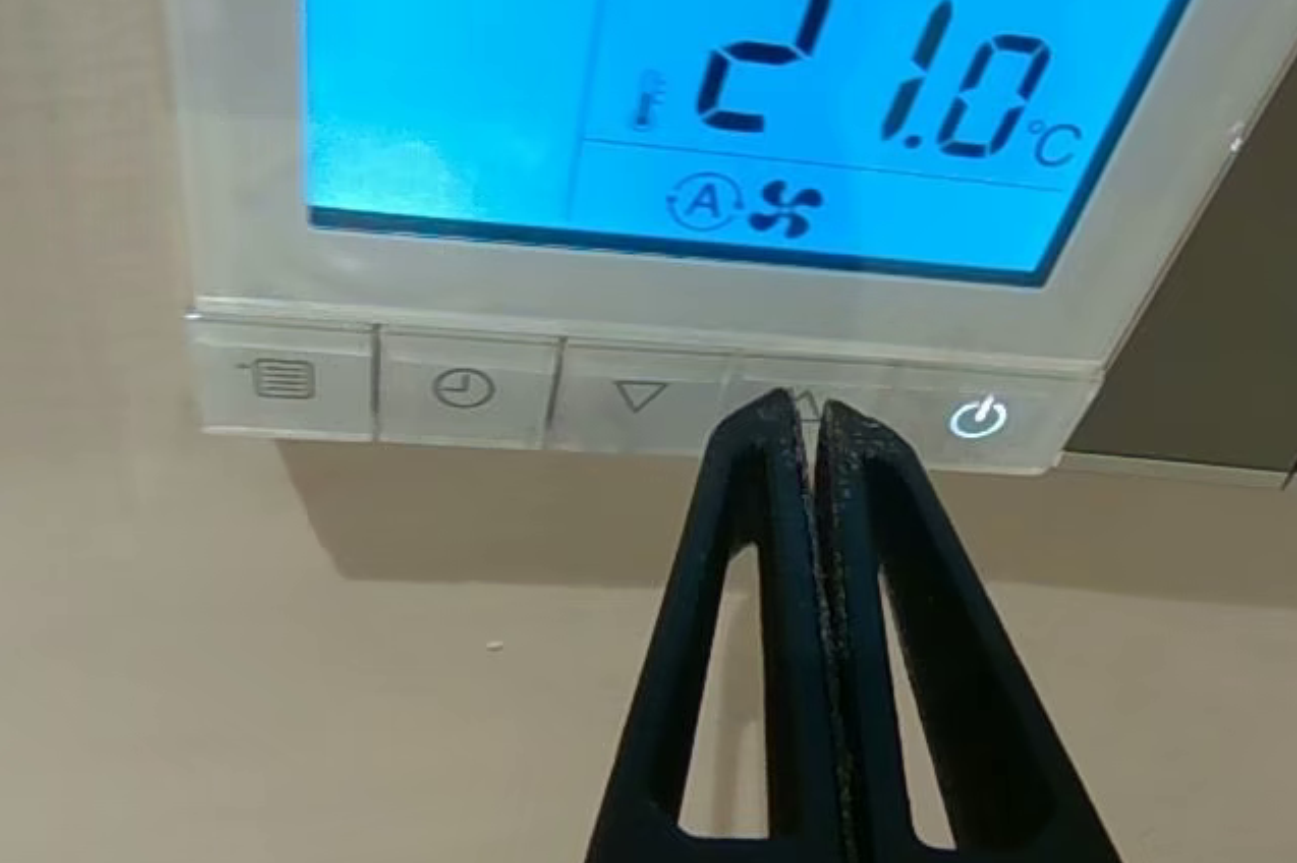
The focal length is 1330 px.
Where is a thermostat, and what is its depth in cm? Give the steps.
Location: (729, 45)
Endpoints: (176, 101), (1263, 101)
Apparent span = 1263 - 176 = 1087 px
Real span ≈ 8.6 cm
Depth = focal length * real span / apparent span = 1330 * 8.6 / 1087 = 10.5 cm
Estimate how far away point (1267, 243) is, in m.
0.124
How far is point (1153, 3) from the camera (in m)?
0.102
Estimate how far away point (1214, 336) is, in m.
0.132
